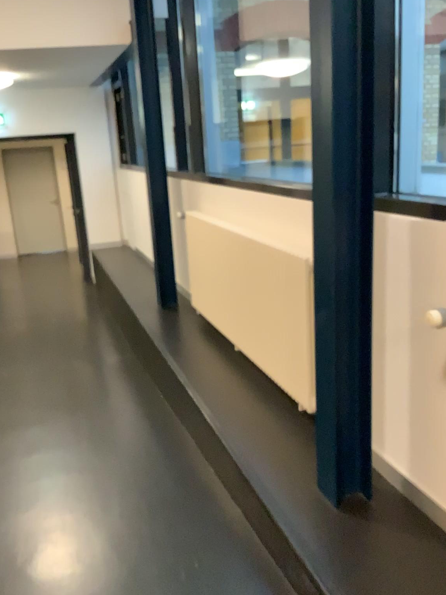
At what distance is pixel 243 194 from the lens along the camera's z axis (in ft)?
12.6

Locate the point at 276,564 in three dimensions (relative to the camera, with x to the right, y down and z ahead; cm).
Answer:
(20, 100, 234)

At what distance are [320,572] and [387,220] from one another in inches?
48.5

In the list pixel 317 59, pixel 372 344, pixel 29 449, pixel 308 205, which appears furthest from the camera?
pixel 29 449

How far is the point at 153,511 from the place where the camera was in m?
2.85

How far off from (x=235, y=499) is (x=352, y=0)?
207cm

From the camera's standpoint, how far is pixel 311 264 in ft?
7.49

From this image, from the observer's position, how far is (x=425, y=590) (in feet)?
6.23

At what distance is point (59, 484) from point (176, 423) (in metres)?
0.94

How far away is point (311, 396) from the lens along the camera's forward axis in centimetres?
268

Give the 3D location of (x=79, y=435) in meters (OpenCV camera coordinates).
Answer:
(-0.89, 0.85, 3.86)

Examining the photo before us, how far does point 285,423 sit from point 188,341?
57.0 inches

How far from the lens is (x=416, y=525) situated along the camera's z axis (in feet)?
7.28

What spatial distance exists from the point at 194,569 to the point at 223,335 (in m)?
2.13

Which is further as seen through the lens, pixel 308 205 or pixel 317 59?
pixel 308 205

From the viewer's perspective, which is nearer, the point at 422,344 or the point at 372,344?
the point at 422,344

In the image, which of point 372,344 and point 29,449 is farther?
point 29,449

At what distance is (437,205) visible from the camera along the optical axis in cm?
210

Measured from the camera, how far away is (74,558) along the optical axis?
2514 mm

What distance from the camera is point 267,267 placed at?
3241 millimetres

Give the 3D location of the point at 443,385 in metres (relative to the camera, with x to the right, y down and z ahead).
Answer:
(0.71, 0.28, 2.05)

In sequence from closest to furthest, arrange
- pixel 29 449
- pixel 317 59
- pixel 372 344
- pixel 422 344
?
1. pixel 317 59
2. pixel 422 344
3. pixel 372 344
4. pixel 29 449

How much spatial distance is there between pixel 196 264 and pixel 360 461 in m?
2.52
